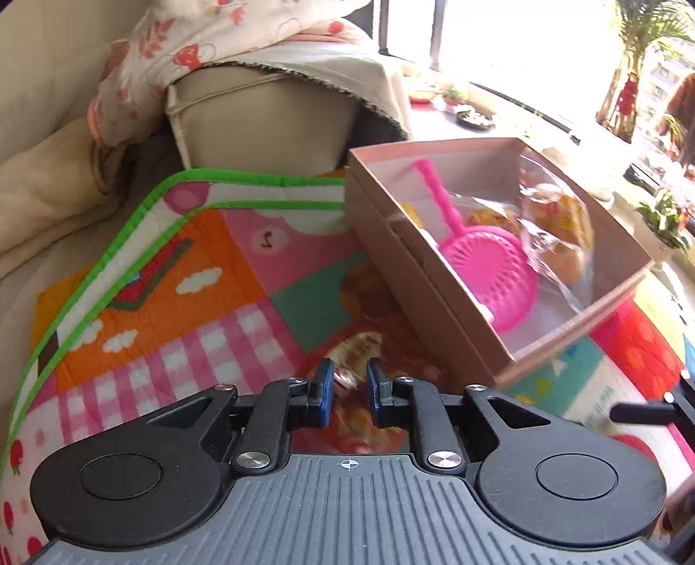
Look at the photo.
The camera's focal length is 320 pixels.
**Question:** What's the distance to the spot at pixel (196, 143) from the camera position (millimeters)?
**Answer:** 254 millimeters

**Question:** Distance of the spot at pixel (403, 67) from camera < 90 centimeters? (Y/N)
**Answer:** N

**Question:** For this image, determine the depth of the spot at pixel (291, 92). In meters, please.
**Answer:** 0.260 meters

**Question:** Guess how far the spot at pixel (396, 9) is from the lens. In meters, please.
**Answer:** 2.121 meters

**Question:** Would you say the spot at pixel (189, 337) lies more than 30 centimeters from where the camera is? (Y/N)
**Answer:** N

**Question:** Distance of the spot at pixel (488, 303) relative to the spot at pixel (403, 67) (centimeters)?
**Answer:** 284.5 centimeters

